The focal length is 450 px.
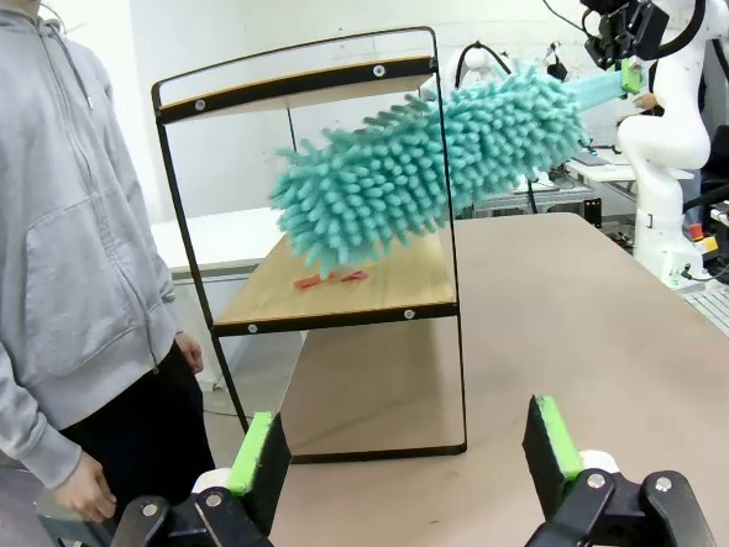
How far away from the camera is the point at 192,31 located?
2179mm

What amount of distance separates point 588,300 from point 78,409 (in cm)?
72.4

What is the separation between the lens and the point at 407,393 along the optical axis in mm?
498

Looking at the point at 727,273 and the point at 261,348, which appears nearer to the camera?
the point at 727,273

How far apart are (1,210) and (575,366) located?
67.0 cm

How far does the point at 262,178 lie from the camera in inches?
129.26

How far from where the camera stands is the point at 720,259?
94.2 centimetres

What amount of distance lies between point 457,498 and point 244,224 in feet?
3.996

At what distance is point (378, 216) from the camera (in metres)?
0.332

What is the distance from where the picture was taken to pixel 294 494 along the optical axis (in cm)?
37.4

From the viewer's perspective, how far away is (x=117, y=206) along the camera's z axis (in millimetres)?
538

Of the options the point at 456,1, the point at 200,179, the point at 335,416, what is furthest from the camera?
the point at 456,1

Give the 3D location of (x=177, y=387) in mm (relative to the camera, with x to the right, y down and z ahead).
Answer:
(-307, 185, 674)

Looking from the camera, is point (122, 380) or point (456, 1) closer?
point (122, 380)

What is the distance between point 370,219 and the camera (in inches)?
13.04

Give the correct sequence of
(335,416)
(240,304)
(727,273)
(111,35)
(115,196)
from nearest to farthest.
(240,304) < (335,416) < (115,196) < (727,273) < (111,35)

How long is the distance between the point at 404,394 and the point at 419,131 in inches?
11.84

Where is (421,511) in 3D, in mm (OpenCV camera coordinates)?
(48, 200, 338)

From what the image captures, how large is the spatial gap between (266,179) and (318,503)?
3.228 meters

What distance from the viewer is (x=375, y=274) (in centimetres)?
41.2

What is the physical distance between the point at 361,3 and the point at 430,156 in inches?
135.81

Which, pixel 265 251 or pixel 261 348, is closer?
pixel 265 251

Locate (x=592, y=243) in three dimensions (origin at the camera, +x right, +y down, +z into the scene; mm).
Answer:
(473, -63, 847)
